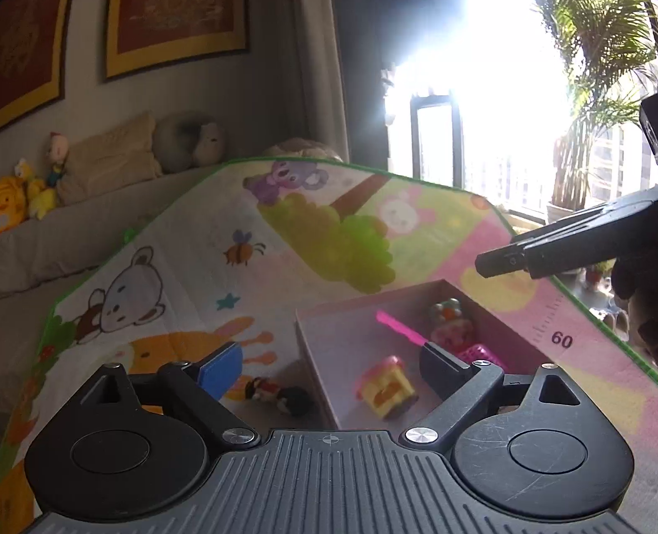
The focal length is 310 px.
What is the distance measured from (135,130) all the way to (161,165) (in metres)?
0.213

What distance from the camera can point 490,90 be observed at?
1.850 m

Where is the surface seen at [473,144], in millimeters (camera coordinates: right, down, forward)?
(1288, -1106, 2429)

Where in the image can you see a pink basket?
(480,353)

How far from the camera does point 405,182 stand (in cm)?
58.8

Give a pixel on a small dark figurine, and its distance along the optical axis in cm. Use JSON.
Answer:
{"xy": [279, 395], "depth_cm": 27.6}

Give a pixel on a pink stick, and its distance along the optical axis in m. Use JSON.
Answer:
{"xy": [401, 327], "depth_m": 0.366}

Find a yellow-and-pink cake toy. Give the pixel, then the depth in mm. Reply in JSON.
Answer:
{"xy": [387, 389], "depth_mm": 235}

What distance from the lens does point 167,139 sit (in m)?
1.041

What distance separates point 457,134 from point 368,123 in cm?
189.5

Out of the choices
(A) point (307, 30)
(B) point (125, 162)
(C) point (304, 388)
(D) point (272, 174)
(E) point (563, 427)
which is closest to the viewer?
(E) point (563, 427)

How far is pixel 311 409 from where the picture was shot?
10.84 inches

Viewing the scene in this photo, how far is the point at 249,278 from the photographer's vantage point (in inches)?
21.30

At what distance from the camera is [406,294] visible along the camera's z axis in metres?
0.369

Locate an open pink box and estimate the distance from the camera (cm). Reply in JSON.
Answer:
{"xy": [324, 324], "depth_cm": 35.1}

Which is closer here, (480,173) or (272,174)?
(272,174)

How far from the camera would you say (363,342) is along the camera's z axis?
1.184 ft

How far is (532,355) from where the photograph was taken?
234 millimetres

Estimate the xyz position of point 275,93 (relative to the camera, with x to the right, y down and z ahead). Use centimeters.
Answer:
(-24.0, -77.7, 123.0)

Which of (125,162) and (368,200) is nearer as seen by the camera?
(368,200)

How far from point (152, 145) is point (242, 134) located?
1.310 feet

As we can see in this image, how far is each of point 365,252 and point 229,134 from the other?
39.84 inches
